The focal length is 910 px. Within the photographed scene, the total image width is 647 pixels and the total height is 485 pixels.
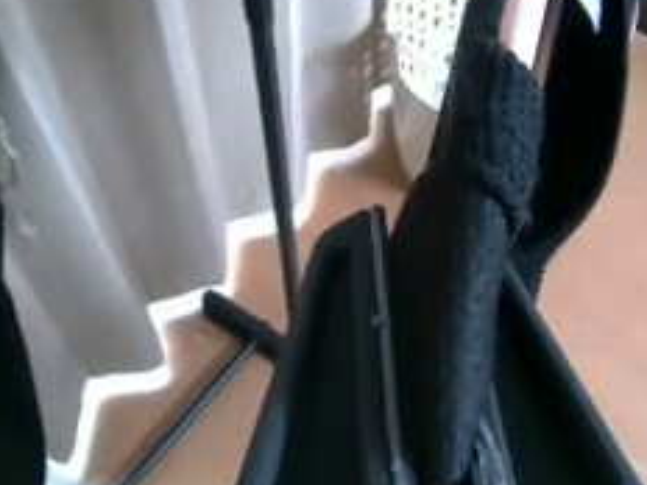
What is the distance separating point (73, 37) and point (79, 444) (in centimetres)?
69.7

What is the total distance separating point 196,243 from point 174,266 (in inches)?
2.15

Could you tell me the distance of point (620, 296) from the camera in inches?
58.16

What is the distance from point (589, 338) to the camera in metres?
1.436

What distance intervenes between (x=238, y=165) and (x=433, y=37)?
1.545ft

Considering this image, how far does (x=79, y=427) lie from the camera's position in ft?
4.471

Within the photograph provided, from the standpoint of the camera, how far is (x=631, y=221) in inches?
61.35

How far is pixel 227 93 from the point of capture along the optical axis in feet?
4.019

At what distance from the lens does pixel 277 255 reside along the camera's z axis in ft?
4.965

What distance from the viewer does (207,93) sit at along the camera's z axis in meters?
1.187

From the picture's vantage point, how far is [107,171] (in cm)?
108.9

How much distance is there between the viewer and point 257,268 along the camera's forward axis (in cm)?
150.3

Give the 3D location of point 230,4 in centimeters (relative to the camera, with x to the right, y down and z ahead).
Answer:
(-11.2, -28.9, 111.1)

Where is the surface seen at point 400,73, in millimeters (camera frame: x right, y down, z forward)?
(116, -252, 1363)

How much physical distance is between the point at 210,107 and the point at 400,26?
0.443 m

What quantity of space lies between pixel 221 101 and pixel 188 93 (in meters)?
0.111

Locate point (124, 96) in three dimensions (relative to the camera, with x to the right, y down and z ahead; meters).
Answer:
(-0.221, -0.162, 1.016)
